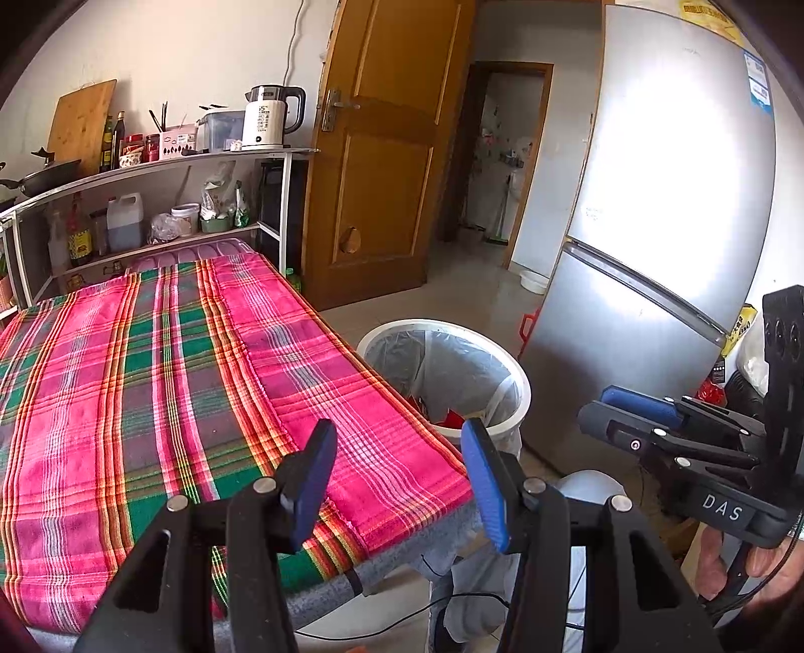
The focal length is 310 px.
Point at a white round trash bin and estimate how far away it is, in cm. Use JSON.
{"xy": [445, 363], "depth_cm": 51.8}
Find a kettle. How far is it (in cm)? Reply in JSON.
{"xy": [266, 109], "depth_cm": 69.7}
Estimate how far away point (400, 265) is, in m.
1.611
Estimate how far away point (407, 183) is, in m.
1.343
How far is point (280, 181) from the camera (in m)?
1.170
